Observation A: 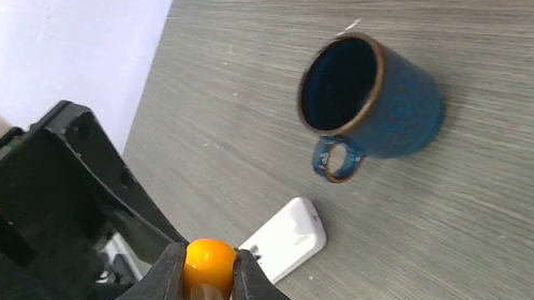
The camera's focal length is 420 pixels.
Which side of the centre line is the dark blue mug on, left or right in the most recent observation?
Right.
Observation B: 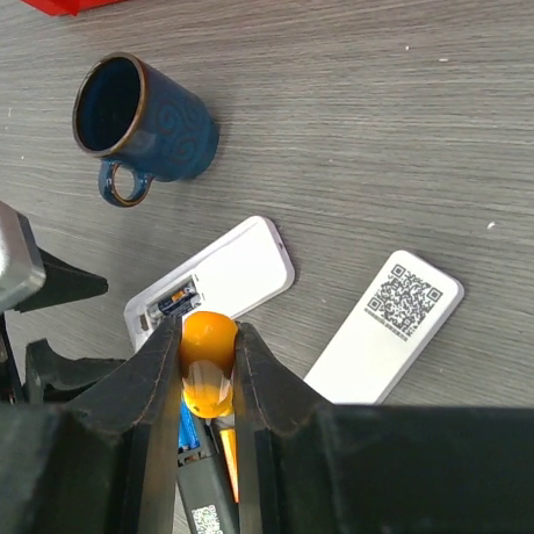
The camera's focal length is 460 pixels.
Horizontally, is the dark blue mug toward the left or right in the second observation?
Left.
